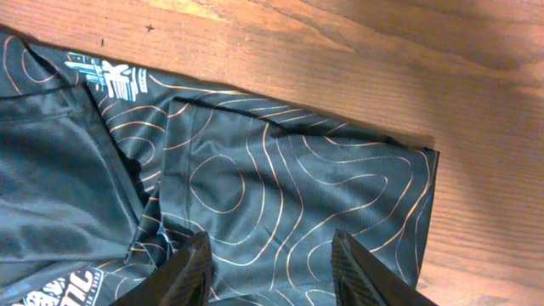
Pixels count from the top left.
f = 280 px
Input: distance from camera to the spot at pixel (39, 105) (cm)?
Output: 21.3 centimetres
Input: What is the distance between the camera and the spot at pixel (66, 132) (cm)?
Output: 21.4 centimetres
Input: Depth reading at the spot at pixel (365, 184) (cm)?
Output: 21.6 centimetres
